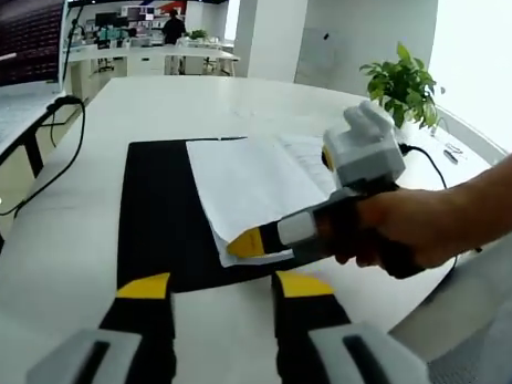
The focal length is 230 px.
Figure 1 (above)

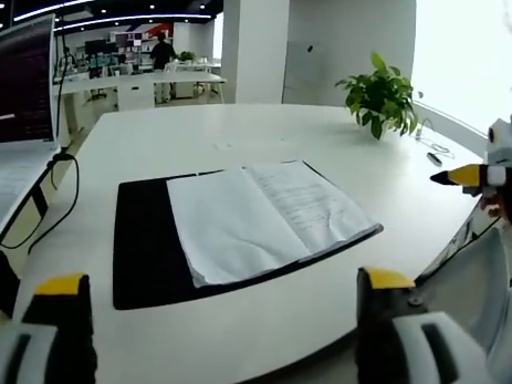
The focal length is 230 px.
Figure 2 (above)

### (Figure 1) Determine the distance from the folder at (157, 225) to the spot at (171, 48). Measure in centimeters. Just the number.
317.6

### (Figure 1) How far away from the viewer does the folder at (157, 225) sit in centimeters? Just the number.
26.2

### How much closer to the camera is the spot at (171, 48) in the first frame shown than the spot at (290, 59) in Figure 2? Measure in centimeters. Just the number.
92.3

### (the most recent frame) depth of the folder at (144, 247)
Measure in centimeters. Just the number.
33.2

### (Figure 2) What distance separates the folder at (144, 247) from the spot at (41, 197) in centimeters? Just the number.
37.2

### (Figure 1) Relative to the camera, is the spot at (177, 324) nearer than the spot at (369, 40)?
Yes

